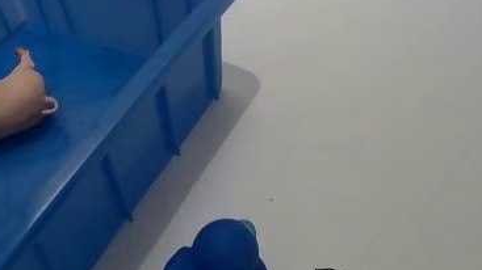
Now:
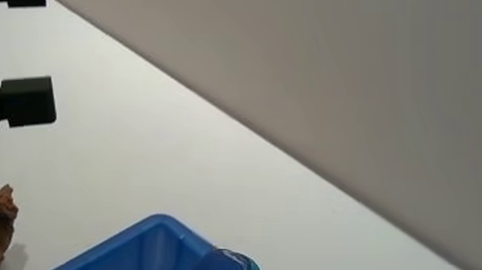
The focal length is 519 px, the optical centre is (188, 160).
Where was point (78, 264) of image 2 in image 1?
out of view
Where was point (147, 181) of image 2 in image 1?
out of view
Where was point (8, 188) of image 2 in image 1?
out of view
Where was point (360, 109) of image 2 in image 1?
out of view
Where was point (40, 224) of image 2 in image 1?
out of view
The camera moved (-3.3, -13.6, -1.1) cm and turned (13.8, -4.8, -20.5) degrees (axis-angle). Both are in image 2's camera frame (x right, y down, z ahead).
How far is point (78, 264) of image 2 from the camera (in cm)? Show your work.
Match in image 1: out of view, so can't triangulate
Estimated depth ≈ 32.3 cm
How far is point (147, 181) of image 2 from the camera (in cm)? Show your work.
Match in image 1: out of view, so can't triangulate
Estimated depth ≈ 50.9 cm
